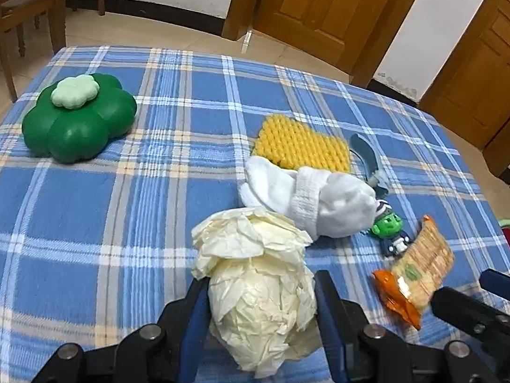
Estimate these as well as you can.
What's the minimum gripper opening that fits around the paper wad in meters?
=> 0.039
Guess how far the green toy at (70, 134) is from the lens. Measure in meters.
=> 0.160
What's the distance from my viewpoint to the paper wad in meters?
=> 0.095
